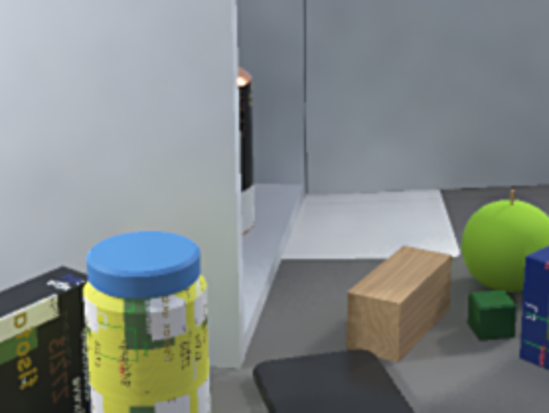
- i need the depth for the block located at (399,303)
- The block located at (399,303) sits 728 millimetres from the camera.
- If you measured straight from the box located at (24,364) to the block located at (399,303) with a ruler, what would you get?
- The straight-line distance between the box located at (24,364) and the block located at (399,303) is 227 millimetres.
- Is the box located at (24,364) more distant from the camera than 1000 millimetres? (Y/N)
- N
- Using depth, how far is the surface at (338,346) from the surface at (526,133)?
- The estimated distance from the surface at (526,133) to the surface at (338,346) is 343 millimetres.
